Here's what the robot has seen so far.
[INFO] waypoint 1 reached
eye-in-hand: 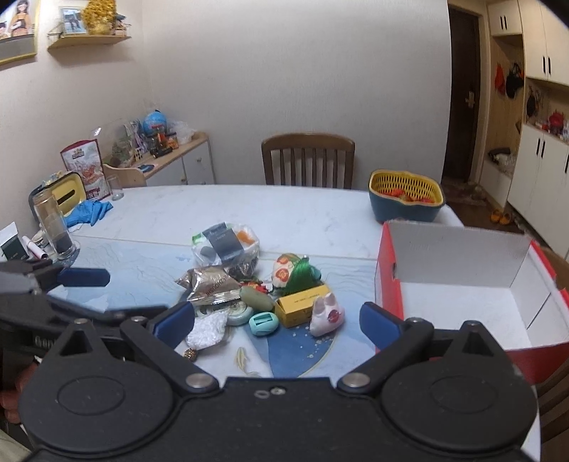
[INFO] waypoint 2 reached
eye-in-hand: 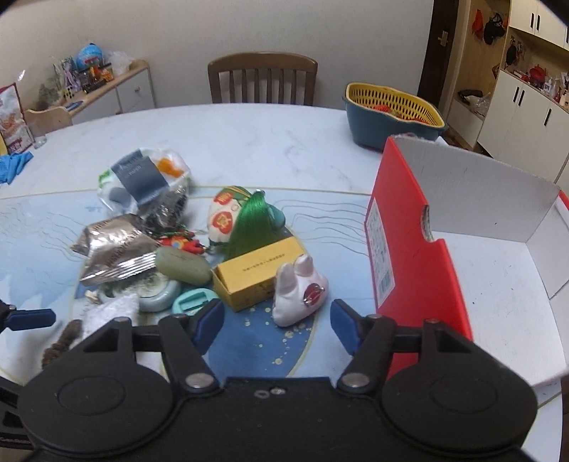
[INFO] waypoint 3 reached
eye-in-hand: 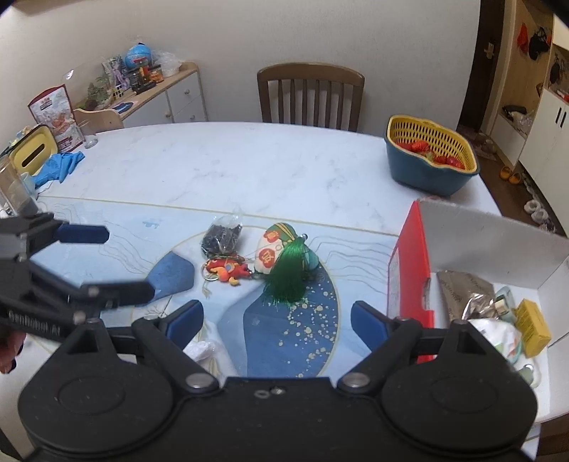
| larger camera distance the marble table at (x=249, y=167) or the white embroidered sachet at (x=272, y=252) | the marble table |
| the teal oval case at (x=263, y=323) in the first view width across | 4.0 cm |
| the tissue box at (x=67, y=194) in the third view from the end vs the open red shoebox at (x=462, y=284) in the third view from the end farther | the tissue box |
